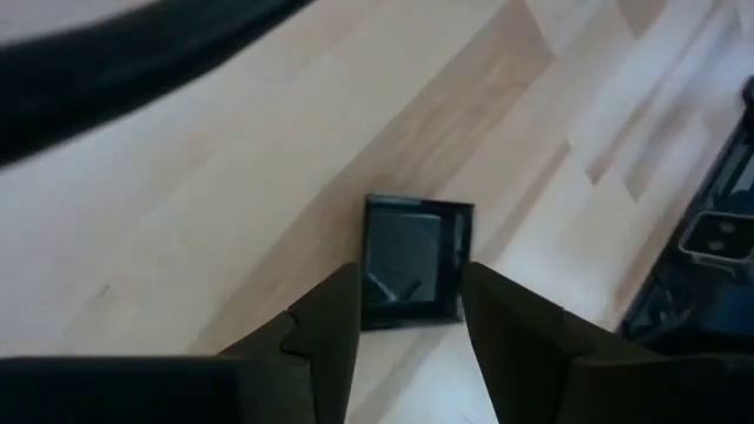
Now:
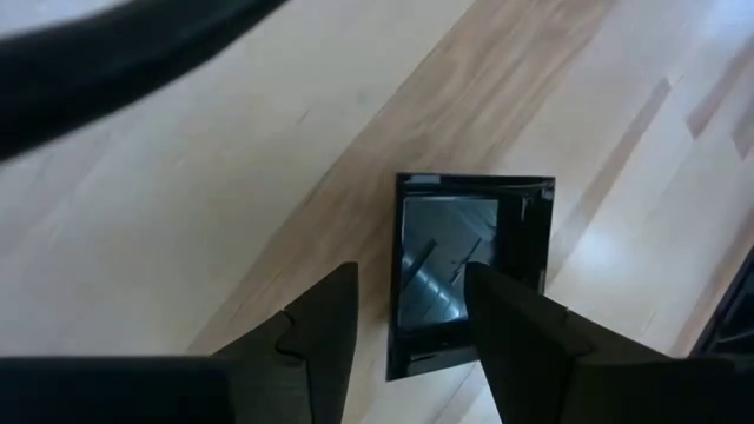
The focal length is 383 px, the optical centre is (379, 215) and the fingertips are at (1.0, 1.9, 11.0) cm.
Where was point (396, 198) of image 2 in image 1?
[365, 213]
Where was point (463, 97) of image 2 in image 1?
[413, 149]
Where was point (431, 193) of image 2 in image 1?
[391, 210]
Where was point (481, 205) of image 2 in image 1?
[427, 220]
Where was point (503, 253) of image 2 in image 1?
[443, 258]
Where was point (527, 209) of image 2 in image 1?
[458, 226]
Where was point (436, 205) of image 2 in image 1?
[395, 218]
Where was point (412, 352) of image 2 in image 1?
[377, 317]
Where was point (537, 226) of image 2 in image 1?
[463, 237]
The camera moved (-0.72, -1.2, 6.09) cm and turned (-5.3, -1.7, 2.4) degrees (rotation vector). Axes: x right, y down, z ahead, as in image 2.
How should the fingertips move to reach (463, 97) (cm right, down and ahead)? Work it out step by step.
Match in image 1: (413, 149)
Lens distortion: small
Without the rotation = (413, 149) rotated by (5.3, 1.7, -2.4) degrees = (422, 110)
Disparity in x = 422 - 463 = -41 px
Pixels from centre = 422 - 379 = 43 px
Depth = (focal length * move right - pixels from centre * move ahead) / disparity = (383 * (-0.72) - 43 * 6.09) / (-41) = (-275.76 - 261.87) / (-41) = -537.63 / (-41) = 13.1 cm
Right of the camera = (x - centre x) * depth / focal length = (463 - 379) * 13.1 / 383 = 2.9 cm
Down from the camera = (y - centre y) * depth / focal length = (97 - 215) * 13.1 / 383 = -4.0 cm
Offset = (right, down, depth) - fingertips = (2.9, -4.0, 13.1) - (1.0, 1.9, 11.0) = (1.9, -5.9, 2.1) cm
Would the fingertips close on that exact spot? no
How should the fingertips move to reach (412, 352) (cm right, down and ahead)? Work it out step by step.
Match in image 1: (377, 317)
Lens distortion: small
Without the rotation = (377, 317) rotated by (5.3, 1.7, -2.4) degrees = (392, 280)
Disparity in y = 280 - 352 = -72 px
Pixels from centre = 280 - 215 = 65 px
Depth = (focal length * move down - pixels from centre * move ahead) / disparity = (383 * (-1.2) - 65 * 6.09) / (-72) = (-459.6 - 395.85) / (-72) = -855.45 / (-72) = 11.9 cm
Right of the camera = (x - centre x) * depth / focal length = (412 - 379) * 11.9 / 383 = 1.0 cm
Down from the camera = (y - centre y) * depth / focal length = (352 - 215) * 11.9 / 383 = 4.3 cm
Offset = (right, down, depth) - fingertips = (1.0, 4.3, 11.9) - (1.0, 1.9, 11.0) = (0.0, 2.4, 0.9) cm
Would the fingertips close on that exact spot? no
